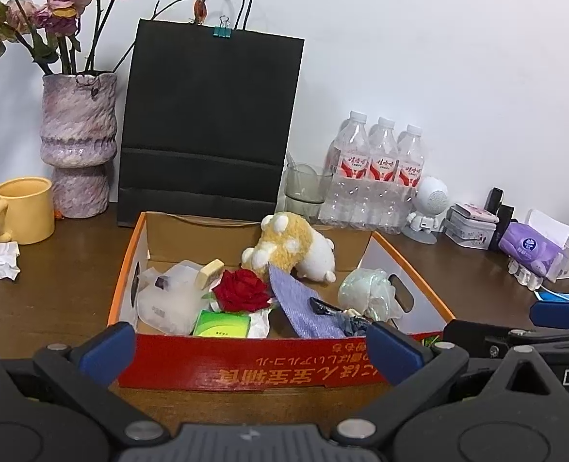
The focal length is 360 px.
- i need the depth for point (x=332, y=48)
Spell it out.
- Sixty-one centimetres
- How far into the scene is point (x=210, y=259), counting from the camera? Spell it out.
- Forty-nine centimetres
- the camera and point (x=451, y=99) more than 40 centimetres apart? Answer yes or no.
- Yes
